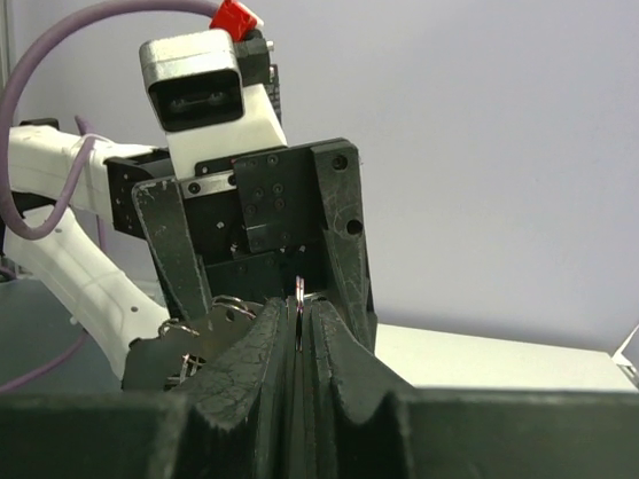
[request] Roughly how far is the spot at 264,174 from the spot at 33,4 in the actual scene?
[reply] They're about 49.3 centimetres apart.
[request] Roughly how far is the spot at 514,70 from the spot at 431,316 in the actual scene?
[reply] They're about 40.5 centimetres apart.
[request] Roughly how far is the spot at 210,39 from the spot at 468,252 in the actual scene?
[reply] They're about 64.0 centimetres apart.
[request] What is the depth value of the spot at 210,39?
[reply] Roughly 21.7 centimetres from the viewpoint.
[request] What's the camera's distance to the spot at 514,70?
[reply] It's roughly 64.2 centimetres from the lens.
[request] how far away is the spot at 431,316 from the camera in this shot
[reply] 84.3 centimetres.
